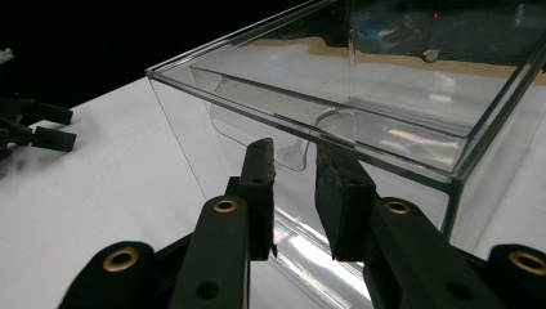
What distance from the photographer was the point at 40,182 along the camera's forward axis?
0.997 feet

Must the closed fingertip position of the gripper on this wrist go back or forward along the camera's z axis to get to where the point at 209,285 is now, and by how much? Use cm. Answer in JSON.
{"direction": "back", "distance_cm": 6.4}

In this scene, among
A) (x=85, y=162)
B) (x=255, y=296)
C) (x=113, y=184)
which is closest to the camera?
(x=255, y=296)

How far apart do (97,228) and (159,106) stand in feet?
0.733

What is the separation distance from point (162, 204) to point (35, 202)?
0.479 feet

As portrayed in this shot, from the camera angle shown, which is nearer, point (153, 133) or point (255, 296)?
point (255, 296)

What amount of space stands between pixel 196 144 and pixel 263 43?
0.272 feet

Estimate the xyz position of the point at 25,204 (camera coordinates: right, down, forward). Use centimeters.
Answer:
(-24.6, 5.0, 27.6)

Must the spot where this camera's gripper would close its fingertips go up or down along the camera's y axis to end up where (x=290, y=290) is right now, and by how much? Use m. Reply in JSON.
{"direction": "down", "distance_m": 0.071}

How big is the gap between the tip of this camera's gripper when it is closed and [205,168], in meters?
0.094

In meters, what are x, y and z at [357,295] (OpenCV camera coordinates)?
(0.044, 0.074, 0.145)

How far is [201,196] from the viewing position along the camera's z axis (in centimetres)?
23.4

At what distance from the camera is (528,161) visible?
19.7cm

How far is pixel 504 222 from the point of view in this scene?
165 mm

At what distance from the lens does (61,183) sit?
0.961ft

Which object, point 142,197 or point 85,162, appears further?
point 85,162

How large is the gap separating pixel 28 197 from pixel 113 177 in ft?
0.297

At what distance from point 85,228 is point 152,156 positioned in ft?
0.311

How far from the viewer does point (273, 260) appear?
6.90 inches

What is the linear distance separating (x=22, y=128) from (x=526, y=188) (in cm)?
45.8

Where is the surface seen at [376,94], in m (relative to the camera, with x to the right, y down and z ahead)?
(0.115, -0.066, 0.309)

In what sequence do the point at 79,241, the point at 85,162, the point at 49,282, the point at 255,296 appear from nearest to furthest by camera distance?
1. the point at 255,296
2. the point at 49,282
3. the point at 79,241
4. the point at 85,162

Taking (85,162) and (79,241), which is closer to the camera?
(79,241)

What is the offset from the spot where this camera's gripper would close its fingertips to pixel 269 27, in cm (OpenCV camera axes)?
(-1.1, -9.2, 7.7)

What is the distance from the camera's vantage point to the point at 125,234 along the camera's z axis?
8.55 inches

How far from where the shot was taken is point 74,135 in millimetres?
340

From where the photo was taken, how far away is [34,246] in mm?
226
